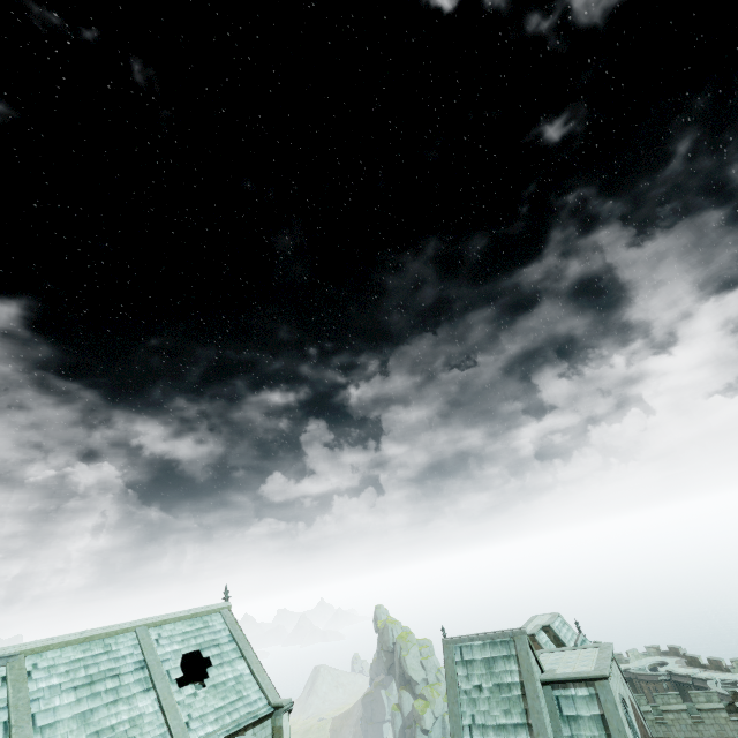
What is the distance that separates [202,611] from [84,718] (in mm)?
8639

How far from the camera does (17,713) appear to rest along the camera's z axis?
51.8 feet

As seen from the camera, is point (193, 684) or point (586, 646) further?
point (586, 646)

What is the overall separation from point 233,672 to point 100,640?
7.83 metres

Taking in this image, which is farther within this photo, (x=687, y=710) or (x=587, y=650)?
(x=687, y=710)

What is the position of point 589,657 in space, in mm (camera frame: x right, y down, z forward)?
(13745, 17980, 22969)

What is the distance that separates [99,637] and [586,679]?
2690 centimetres

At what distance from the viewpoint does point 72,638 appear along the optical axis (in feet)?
64.3

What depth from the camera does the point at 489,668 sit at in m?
22.1

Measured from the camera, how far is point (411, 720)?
2852 inches

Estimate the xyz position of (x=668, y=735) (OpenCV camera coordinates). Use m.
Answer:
(26.61, 32.56, 32.81)

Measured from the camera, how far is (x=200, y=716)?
19.5 metres

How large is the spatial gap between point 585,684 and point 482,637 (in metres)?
5.60

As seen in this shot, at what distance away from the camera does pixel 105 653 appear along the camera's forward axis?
19953mm

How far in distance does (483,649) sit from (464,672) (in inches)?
71.9

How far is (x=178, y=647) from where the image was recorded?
22359 millimetres

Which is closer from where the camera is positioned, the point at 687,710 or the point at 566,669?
the point at 566,669

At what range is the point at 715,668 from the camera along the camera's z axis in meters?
54.1

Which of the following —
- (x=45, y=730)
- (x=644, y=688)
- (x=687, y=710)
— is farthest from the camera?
(x=644, y=688)

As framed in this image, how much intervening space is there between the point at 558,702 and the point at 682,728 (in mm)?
24692

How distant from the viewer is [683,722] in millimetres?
32562

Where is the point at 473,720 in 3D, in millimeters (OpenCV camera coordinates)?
(5952, 20027, 21047)

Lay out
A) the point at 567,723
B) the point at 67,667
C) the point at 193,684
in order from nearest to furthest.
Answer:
the point at 67,667 < the point at 567,723 < the point at 193,684
